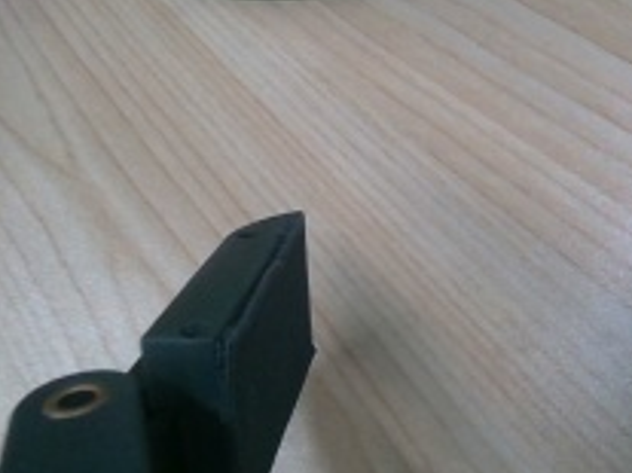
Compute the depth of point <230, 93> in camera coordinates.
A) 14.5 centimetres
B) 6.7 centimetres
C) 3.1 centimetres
A)
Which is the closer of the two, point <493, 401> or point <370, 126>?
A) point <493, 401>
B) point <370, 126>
A)
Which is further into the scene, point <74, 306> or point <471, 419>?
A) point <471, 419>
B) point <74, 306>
B)
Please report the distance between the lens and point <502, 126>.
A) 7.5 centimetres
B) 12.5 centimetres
B)
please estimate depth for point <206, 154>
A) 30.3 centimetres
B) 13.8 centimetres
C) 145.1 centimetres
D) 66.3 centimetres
B)
